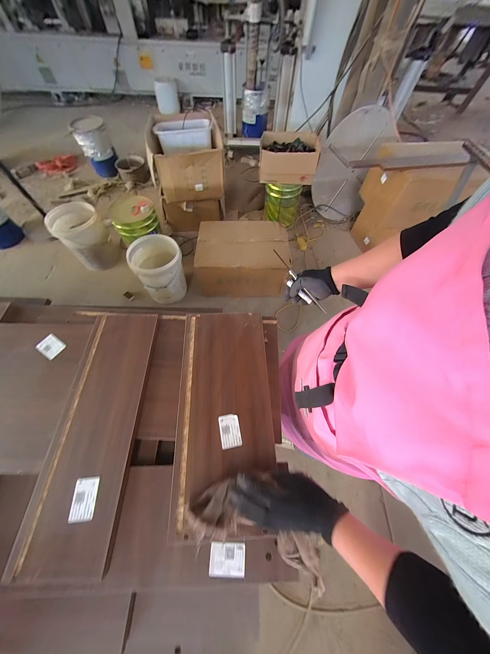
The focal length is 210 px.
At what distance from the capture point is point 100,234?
1.531 metres

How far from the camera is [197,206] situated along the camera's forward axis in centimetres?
160.7

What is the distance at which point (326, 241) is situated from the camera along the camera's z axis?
1783mm

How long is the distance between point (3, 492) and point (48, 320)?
370mm

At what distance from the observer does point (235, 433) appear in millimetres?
430

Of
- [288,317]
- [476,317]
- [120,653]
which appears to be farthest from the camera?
[288,317]

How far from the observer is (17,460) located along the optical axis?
409mm

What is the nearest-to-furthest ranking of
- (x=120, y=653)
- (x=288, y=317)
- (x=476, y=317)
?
(x=476, y=317), (x=120, y=653), (x=288, y=317)

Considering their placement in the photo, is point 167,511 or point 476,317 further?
point 167,511

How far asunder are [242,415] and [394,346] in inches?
13.17

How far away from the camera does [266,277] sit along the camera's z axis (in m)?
1.378

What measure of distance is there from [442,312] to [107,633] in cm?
64.1

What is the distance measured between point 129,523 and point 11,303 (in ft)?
2.029

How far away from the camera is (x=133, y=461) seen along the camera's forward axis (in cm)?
42.4

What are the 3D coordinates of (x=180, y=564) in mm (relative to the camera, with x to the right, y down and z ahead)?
(-108, 396, 352)

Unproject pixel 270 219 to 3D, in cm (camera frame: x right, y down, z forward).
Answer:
(22.0, -92.7, 181.5)

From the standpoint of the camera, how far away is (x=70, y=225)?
1477mm

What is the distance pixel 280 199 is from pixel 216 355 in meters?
1.521

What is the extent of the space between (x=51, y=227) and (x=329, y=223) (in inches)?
84.13

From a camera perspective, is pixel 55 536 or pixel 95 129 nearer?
pixel 55 536

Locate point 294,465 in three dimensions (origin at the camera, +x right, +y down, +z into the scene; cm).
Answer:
(24.6, 69.1, 104.9)

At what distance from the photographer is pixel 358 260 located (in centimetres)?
42.1
